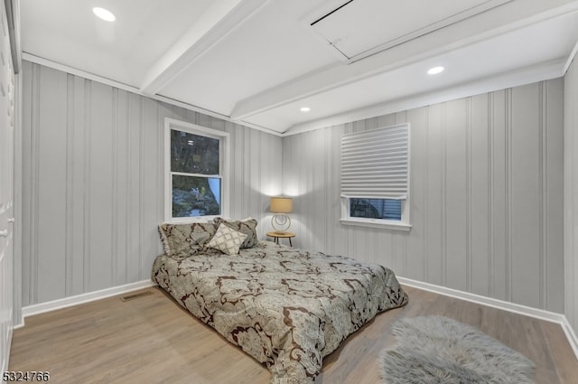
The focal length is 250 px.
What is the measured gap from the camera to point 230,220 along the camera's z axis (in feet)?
12.5

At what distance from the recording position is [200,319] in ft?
7.85

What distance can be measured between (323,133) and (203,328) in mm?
3314

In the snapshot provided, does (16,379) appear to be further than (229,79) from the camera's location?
No

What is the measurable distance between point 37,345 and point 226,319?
144 cm

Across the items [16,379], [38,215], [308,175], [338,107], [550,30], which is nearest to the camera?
[16,379]

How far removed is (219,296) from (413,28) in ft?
8.99

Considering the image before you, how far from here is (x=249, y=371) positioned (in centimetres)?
174

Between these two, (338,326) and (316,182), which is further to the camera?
(316,182)

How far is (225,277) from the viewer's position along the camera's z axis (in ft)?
7.93

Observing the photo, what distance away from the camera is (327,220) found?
4.27 metres

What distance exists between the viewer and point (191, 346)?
200cm

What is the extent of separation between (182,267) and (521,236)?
3.60m

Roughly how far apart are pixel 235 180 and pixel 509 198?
3.57 m

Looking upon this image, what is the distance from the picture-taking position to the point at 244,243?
140 inches

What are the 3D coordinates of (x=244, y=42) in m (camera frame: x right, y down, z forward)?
(-0.41, -1.38, 2.34)

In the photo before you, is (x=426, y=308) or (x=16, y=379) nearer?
(x=16, y=379)

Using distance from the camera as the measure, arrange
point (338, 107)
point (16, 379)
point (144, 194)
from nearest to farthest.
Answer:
1. point (16, 379)
2. point (144, 194)
3. point (338, 107)

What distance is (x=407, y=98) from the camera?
335cm

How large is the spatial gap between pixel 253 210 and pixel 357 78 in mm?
2727

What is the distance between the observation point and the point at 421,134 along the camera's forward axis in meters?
3.34

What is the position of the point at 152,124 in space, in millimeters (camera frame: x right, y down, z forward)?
(-1757, -870, 3271)

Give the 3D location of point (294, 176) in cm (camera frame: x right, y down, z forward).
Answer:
(11, -29, 475)
